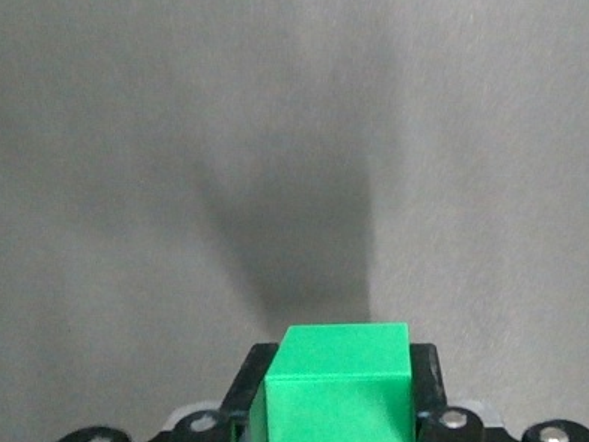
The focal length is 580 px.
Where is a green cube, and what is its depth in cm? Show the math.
Location: (338, 380)
Edge pixels: (267, 419), (412, 416)
Size in the image = sqrt((412 - 267)^2 + (419 - 416)^2) = 145 px
Real size: about 3.2 cm
Depth = focal length * real size / size in the image = 580 * 3.2 / 145 = 12.8 cm
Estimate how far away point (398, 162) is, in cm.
19.4
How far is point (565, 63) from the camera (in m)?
0.194
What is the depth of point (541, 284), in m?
0.207
